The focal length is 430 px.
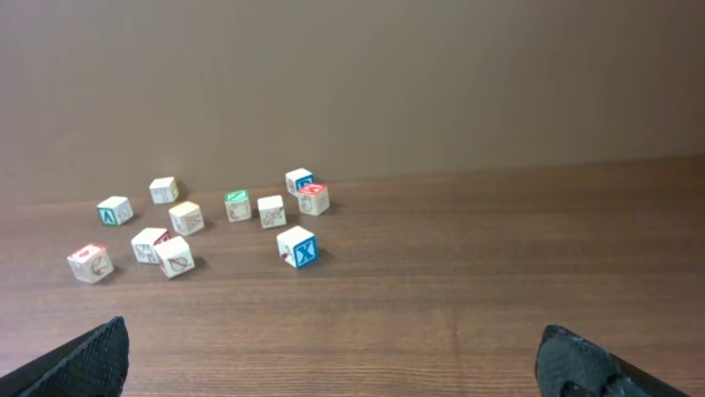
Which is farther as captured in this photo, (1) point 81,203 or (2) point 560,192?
(1) point 81,203

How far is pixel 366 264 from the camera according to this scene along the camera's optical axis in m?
0.449

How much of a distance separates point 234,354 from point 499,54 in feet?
1.586

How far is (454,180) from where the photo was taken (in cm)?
61.3

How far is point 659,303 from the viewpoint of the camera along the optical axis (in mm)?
367

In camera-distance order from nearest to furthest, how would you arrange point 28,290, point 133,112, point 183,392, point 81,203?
point 183,392
point 28,290
point 133,112
point 81,203

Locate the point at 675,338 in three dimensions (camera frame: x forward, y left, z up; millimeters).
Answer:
(333, -245, -107)

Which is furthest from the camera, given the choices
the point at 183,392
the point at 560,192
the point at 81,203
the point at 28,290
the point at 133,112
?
the point at 81,203

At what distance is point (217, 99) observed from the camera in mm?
594

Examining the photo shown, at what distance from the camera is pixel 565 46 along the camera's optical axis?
0.557 metres

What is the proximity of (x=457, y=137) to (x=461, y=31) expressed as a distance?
0.144 m

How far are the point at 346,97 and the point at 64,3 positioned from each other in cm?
39.8

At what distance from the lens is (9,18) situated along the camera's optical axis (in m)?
0.547

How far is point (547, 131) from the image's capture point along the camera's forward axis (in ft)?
1.996

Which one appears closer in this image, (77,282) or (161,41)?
(77,282)

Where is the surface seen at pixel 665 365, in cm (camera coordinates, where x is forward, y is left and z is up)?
(31.2, -22.2, -11.8)

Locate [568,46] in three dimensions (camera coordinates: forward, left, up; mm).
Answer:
(558, -281, 199)

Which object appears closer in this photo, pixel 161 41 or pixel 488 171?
pixel 161 41

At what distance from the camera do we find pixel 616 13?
1.770ft

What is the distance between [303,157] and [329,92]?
0.347 feet

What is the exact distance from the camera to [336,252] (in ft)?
1.555

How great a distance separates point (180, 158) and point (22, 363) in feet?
1.139

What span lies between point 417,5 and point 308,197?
0.282 metres
